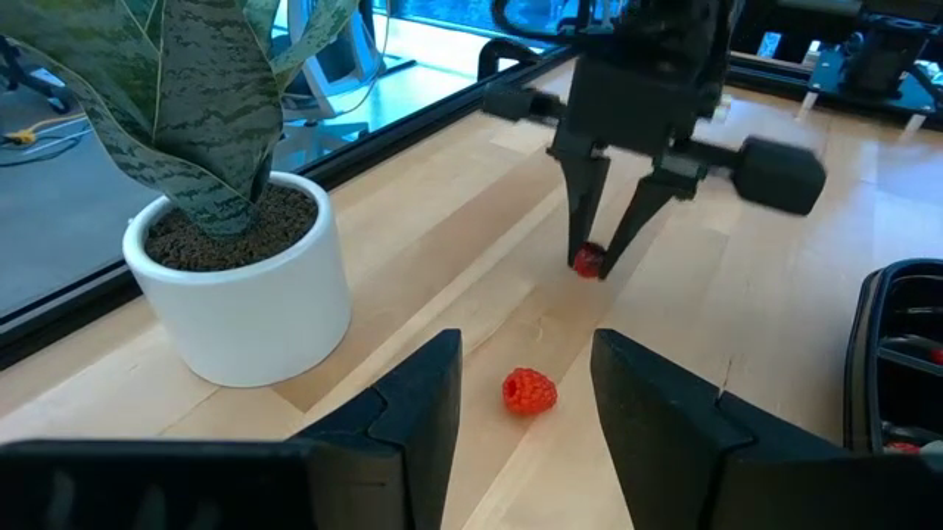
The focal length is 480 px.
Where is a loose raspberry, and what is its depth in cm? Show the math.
Location: (531, 390)
Edge pixels: (503, 393), (556, 393)
Size in the image = 556 - 503 = 53 px
Actual size ≈ 2.6 cm
Depth = focal length * actual size / size in the image = 480 * 2.6 / 53 = 23.5 cm
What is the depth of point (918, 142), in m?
0.508
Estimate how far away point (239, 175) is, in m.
0.201
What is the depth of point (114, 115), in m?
0.158
